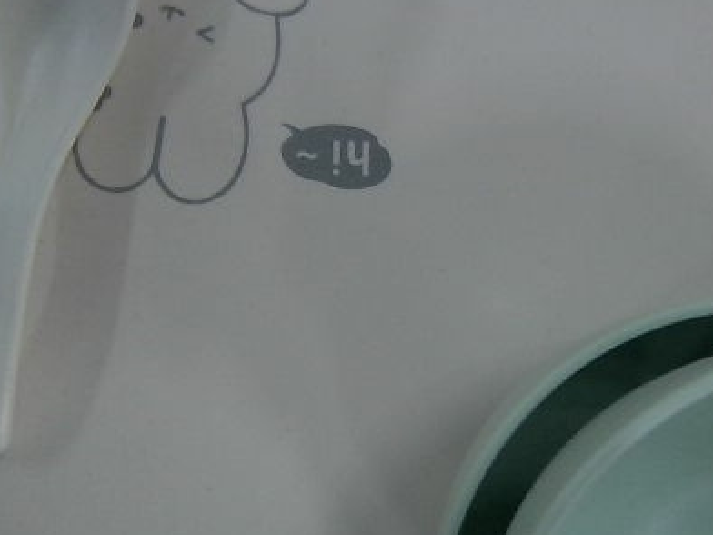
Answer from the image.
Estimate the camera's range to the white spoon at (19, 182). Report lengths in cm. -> 20.1 cm
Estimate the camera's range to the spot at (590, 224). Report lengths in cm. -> 22.4 cm
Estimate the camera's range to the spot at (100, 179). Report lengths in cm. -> 21.6 cm
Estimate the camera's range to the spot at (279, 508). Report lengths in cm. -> 22.6 cm
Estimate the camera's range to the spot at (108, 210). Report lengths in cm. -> 21.7 cm
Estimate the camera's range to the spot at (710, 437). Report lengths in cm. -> 18.7 cm
